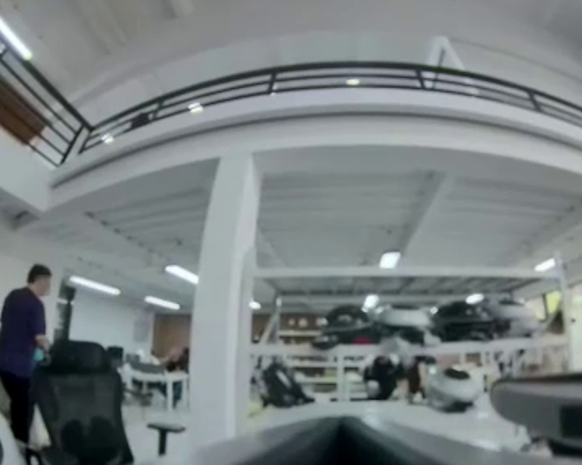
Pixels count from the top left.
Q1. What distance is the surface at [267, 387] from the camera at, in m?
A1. 1.393 metres.

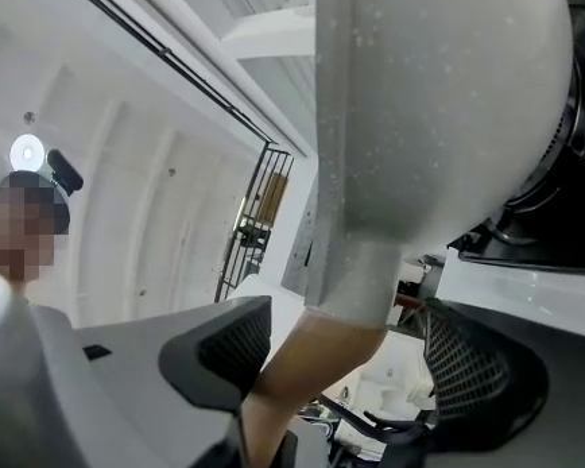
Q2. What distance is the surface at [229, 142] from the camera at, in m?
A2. 4.177 metres.

